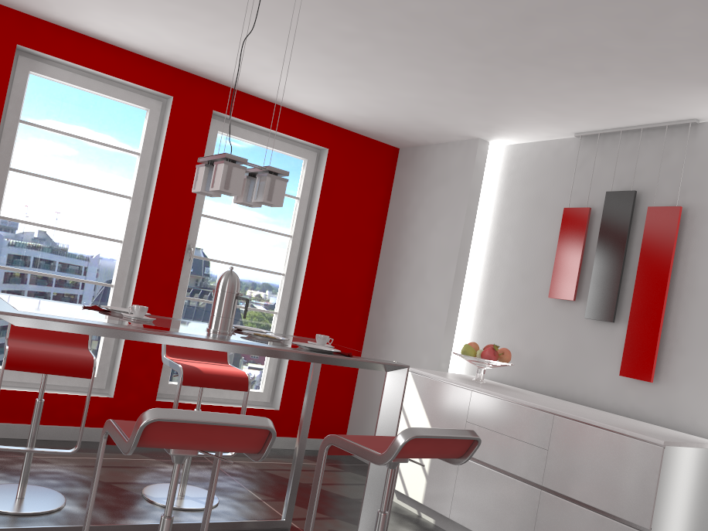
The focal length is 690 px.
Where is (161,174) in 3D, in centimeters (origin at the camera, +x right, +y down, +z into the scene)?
(-133, -63, 472)

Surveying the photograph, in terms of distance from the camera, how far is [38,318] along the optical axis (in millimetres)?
2176

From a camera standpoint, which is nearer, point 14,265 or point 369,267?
point 14,265

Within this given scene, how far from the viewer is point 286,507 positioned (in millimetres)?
3570

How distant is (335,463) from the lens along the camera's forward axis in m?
5.23

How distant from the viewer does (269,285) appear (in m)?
5.38

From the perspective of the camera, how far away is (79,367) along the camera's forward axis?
3203 mm

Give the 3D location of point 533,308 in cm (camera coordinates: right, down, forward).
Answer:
(121, 29, 465)

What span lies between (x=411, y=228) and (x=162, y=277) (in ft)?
6.55

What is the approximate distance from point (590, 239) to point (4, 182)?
371 cm

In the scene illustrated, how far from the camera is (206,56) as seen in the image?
438cm

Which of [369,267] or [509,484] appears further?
[369,267]

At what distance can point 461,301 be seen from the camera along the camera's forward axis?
17.1 ft

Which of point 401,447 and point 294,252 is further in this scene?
point 294,252

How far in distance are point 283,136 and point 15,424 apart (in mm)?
2758

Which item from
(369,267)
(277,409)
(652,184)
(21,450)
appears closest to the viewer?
(21,450)

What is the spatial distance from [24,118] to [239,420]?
3292 mm

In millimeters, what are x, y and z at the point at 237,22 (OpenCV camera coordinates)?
(-627, -1311, 3702)

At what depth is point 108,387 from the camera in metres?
4.73

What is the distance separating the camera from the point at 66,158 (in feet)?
14.7

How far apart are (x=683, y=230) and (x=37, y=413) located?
356 cm

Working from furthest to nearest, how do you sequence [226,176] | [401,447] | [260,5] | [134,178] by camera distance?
[134,178] > [260,5] > [226,176] > [401,447]

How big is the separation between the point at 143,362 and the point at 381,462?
9.44 feet
